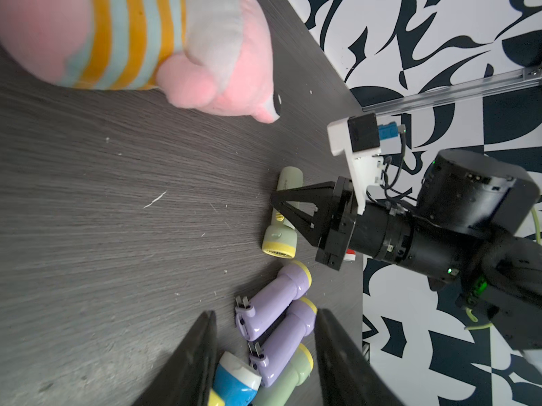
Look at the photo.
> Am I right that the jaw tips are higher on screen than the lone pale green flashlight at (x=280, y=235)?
nope
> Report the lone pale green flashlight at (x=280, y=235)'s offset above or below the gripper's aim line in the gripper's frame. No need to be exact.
down: 0.09 meters
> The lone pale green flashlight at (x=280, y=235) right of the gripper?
yep
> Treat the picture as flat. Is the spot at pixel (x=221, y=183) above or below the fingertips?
above
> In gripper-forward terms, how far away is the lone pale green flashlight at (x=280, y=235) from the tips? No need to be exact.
about 0.18 meters
